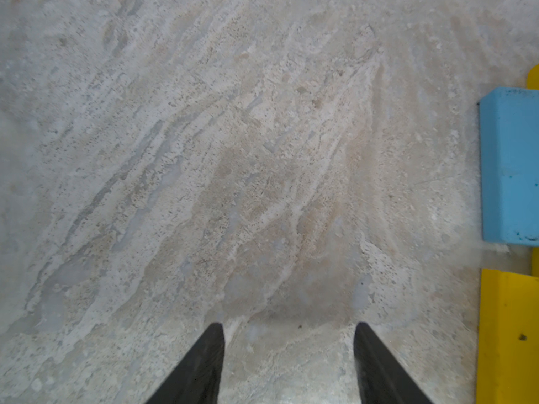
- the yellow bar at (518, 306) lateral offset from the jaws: Right: 12.0 cm
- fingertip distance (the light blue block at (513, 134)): 16.2 cm
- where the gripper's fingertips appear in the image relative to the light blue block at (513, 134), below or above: Below
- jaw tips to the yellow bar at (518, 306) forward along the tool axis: 2.5 cm
